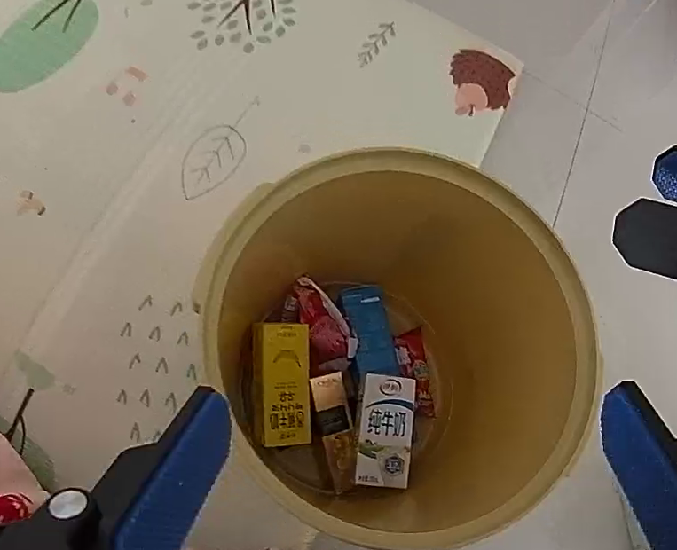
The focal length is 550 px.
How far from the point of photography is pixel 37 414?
53.4 centimetres

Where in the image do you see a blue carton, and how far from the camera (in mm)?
(367, 318), 572 mm

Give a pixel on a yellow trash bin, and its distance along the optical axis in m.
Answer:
[503, 224], 0.421 m

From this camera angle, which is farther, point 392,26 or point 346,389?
point 392,26

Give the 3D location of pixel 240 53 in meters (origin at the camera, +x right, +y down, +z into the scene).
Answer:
(-0.150, -0.316, 0.739)

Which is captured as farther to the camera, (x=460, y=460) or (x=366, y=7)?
(x=366, y=7)

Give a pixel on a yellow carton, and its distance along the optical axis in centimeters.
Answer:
(283, 386), 52.6 centimeters

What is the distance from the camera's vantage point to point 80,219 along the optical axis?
0.618 meters

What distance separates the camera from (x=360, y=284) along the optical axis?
601 mm

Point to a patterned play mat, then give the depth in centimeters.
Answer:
(59,29), 70.3 centimeters

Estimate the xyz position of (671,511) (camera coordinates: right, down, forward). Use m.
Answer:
(0.054, 0.041, 0.073)

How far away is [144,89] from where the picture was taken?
69.2cm

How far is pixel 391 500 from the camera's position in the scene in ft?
1.557

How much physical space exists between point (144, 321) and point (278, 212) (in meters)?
0.292

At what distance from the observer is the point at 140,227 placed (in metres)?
0.629

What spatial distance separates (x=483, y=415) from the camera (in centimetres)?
50.7

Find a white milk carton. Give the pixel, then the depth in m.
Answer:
(385, 430), 0.522 m

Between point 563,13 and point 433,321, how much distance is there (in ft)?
2.393

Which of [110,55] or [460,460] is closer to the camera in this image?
[460,460]

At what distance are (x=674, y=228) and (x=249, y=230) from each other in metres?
0.287

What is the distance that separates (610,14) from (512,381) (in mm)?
905

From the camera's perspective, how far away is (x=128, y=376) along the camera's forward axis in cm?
56.9
